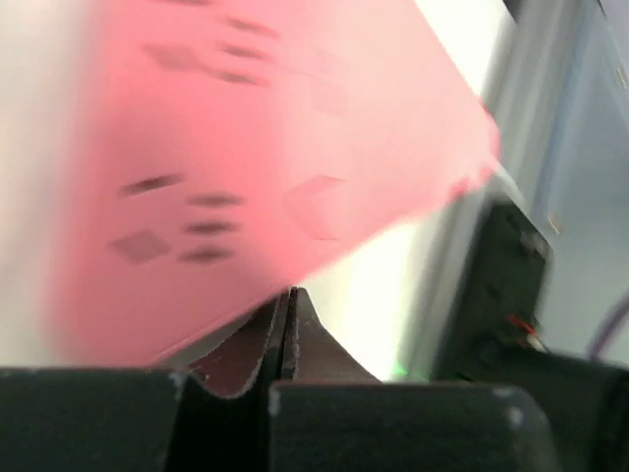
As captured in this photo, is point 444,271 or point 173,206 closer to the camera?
point 173,206

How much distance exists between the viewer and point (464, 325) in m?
0.214

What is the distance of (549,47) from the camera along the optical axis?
0.273 m

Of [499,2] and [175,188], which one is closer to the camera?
[175,188]

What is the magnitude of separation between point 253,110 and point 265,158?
1.5 centimetres

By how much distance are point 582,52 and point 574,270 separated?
148mm

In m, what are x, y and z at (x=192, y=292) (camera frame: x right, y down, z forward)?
(-0.035, 0.016, 0.128)

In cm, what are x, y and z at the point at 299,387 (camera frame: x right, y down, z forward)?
(-0.1, 1.1, 3.3)

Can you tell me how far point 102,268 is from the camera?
0.375ft

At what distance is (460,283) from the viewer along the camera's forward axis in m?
0.220

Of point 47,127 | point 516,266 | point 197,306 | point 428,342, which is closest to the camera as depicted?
point 47,127

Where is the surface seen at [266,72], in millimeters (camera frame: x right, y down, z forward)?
(-15, -52, 141)

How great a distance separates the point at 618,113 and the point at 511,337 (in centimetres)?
23.7

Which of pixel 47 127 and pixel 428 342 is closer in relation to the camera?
pixel 47 127

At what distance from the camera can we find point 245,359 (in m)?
0.085

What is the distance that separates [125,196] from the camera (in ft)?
0.385

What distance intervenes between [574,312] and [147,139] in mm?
309

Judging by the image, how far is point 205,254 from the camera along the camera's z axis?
0.130 meters

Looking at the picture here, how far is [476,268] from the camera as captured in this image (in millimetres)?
222

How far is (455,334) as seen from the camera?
0.212 m

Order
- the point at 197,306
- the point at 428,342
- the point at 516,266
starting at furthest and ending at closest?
the point at 516,266 → the point at 428,342 → the point at 197,306

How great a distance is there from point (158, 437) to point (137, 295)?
9.4 cm

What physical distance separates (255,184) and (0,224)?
6.8 centimetres
